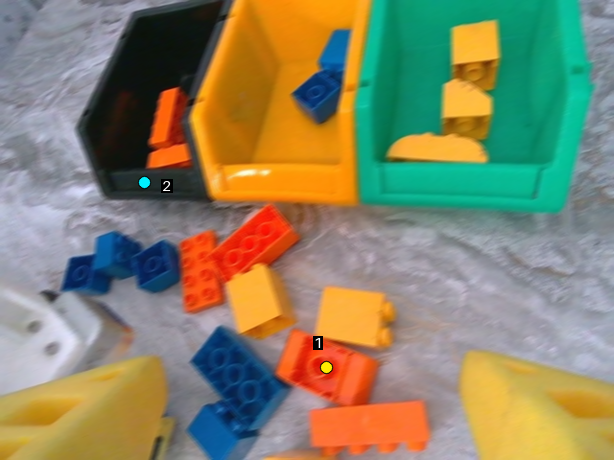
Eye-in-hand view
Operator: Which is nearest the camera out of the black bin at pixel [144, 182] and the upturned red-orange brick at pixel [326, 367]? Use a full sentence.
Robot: Looking at the black bin at pixel [144, 182] and the upturned red-orange brick at pixel [326, 367], the camera sits closer to the upturned red-orange brick.
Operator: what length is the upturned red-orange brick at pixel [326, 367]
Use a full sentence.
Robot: At its longest, the upturned red-orange brick at pixel [326, 367] measures roughly 0.060 m.
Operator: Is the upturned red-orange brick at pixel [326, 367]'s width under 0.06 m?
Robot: Yes
